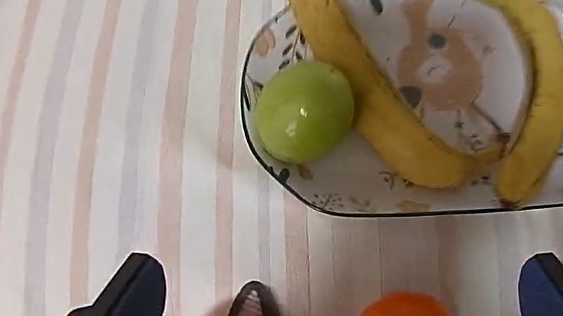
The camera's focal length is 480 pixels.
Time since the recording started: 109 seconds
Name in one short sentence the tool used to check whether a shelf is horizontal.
A spirit level is used to check whether a shelf is horizontal.

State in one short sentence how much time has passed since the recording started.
109 seconds have passed since the recording started.

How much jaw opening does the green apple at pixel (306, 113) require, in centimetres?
Best guess: 6.3 cm.

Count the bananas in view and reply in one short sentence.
There are two bananas.

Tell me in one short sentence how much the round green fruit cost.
I can't tell the price of the green fruit from a photo.

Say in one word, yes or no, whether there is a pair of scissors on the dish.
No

